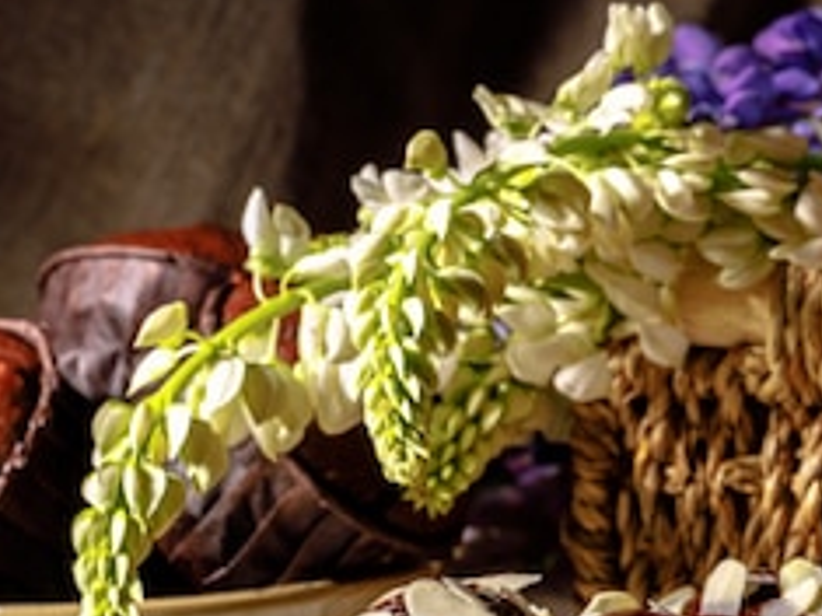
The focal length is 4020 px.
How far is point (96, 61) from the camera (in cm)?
132.3
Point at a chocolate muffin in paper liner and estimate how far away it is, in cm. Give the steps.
Position in the image: (299, 523)
Edges: (155, 544), (459, 505)
Size in pixels = sqrt((459 - 155)**2 + (544 - 505)**2) = 306 px
Physical size ~ 8.1 cm
Distance = focal length * physical size / size in pixels = 4020 * 8.1 / 306 = 106.4 cm
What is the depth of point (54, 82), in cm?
132.1
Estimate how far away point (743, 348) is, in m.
1.035
